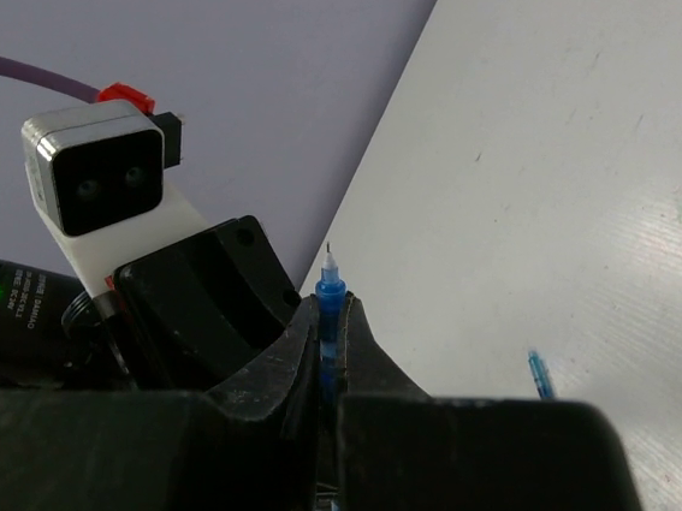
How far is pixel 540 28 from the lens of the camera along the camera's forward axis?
1.619 ft

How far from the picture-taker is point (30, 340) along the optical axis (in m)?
0.211

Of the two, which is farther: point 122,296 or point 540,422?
point 122,296

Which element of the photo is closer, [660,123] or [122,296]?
[122,296]

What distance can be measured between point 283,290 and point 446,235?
0.370m

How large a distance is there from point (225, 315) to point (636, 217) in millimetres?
338

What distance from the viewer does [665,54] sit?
379mm

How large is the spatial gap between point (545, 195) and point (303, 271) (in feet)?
1.398

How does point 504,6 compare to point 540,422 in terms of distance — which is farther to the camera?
point 504,6

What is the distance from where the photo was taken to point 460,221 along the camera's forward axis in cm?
51.8

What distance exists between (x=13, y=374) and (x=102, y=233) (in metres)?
0.082

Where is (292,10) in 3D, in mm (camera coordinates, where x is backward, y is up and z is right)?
(-607, 318, -62)

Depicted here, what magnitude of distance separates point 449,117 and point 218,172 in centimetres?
31.5

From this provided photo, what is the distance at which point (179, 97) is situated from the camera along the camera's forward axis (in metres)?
0.591

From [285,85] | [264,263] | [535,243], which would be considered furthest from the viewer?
[285,85]

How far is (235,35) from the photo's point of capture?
589 millimetres

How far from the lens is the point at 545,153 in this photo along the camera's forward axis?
0.451 metres

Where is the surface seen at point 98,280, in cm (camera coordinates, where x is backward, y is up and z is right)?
(-18.1, -1.0, -9.2)

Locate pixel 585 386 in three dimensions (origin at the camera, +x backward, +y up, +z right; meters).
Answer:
(-0.367, -0.103, 0.192)

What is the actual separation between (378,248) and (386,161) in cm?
12.6

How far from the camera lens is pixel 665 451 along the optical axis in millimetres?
314

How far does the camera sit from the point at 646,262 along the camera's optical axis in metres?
0.353

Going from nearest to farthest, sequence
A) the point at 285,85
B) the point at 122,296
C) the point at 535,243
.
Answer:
the point at 122,296 < the point at 535,243 < the point at 285,85
